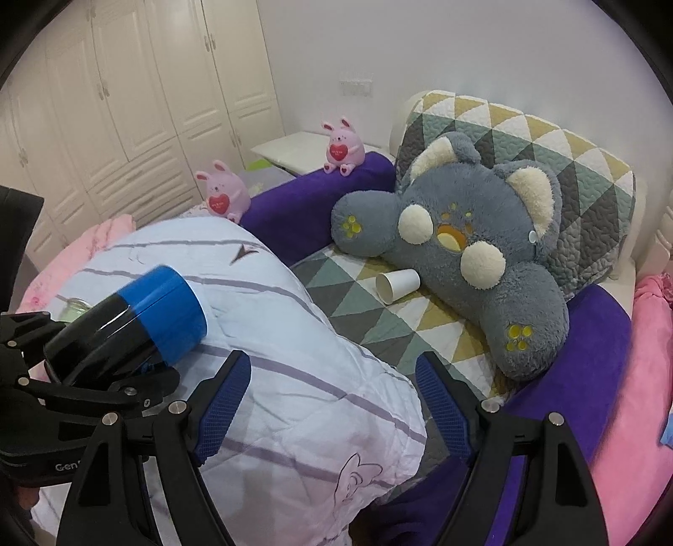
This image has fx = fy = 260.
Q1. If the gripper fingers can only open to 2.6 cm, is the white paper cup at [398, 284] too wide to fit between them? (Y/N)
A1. Y

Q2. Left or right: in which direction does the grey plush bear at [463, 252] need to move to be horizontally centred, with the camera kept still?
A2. Left

